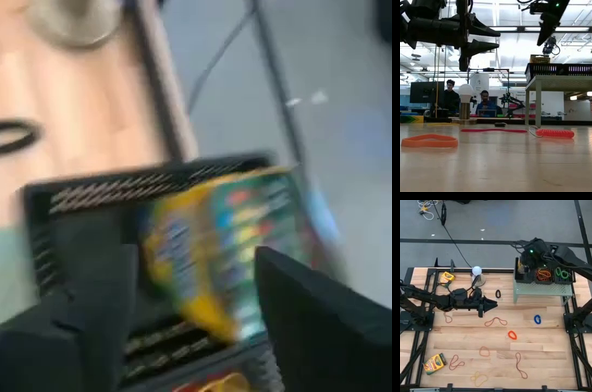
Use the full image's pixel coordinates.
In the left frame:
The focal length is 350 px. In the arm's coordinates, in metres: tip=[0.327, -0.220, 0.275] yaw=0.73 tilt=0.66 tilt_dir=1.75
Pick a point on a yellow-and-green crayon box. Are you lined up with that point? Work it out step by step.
Yellow-and-green crayon box: pixel (229, 249)
Going straight down, the gripper lands at: (76, 263)
Gap right in the picture: about 0.032 m
Gap up in the picture: about 0.005 m
Picture right, in the arm's axes = (cos(yaw), sin(yaw)) = (cos(0.73), sin(0.73)) = (0.745, 0.667)
Picture up, in the arm's axes = (-sin(yaw), cos(yaw)) = (-0.667, 0.745)
Move = gap right * picture right + gap up * picture up = 0.032 * (0.745, 0.667) + 0.005 * (-0.667, 0.745) = (0.021, 0.025) m
Target = tip + move = (0.327, -0.220) + (0.021, 0.025) = (0.348, -0.195) m
Distance to move = sqrt(0.021^2 + 0.025^2) = 0.033 m
Lined up (within 0.02 m)? 0.033 >= 0.02, so no
